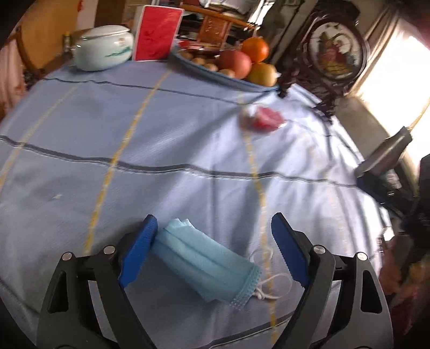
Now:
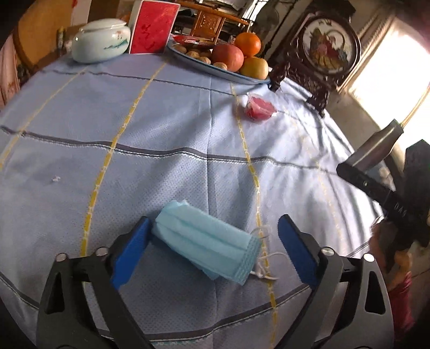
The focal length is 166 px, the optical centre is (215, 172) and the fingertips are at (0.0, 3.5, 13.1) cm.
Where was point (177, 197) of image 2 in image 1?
[179, 216]
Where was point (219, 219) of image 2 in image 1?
[222, 240]
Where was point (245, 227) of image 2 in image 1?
[249, 249]
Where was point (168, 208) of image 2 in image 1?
[170, 228]
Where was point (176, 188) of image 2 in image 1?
[178, 208]
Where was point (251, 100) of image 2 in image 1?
[258, 111]
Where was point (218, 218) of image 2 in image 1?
[220, 240]
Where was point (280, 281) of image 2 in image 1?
[282, 301]
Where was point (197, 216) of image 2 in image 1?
[199, 238]
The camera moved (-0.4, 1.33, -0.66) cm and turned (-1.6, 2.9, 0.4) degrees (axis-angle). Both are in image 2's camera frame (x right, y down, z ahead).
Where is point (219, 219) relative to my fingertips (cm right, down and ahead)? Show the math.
In image 1: (222, 240)
Lens distortion: too large to triangulate
Depth by eye ≈ 13.9 cm
Right of the camera ≈ 0.4 cm
Down from the camera ≈ 4.1 cm
From the fingertips = (right, down, depth) - fingertips = (0.4, 4.1, 13.9) - (0.0, 3.5, 13.1) = (0.4, 0.6, 0.8) cm
Between the fingers? maybe
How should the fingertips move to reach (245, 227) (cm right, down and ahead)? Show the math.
In image 1: (249, 249)
Lens distortion: too large to triangulate
Depth by eye ≈ 14.3 cm
Right of the camera ≈ 2.8 cm
Down from the camera ≈ 5.0 cm
From the fingertips = (right, down, depth) - fingertips = (2.8, 5.0, 14.3) - (0.0, 3.5, 13.1) = (2.8, 1.5, 1.2) cm
Between the fingers? no
